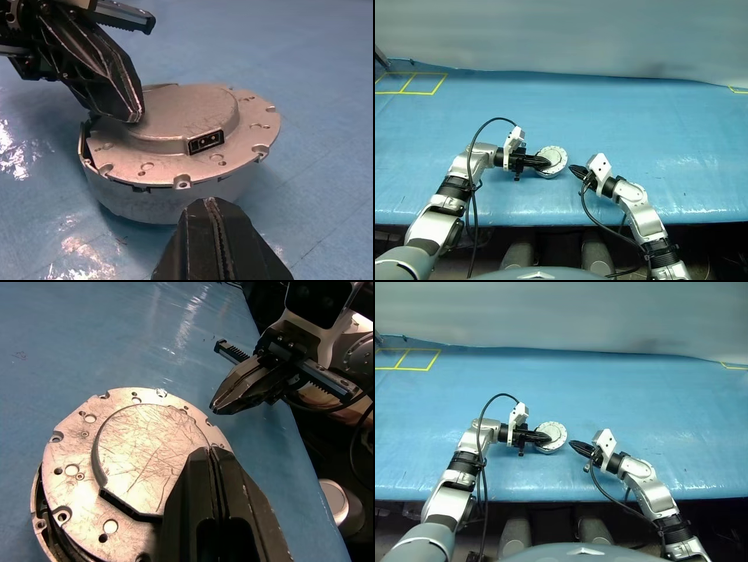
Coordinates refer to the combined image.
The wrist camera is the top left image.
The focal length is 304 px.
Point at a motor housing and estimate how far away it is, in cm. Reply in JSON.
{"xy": [162, 194], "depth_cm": 12.0}
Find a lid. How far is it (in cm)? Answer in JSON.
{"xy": [177, 132], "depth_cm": 13.2}
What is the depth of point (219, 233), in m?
0.075
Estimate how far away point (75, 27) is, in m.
0.144
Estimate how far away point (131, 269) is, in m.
0.143
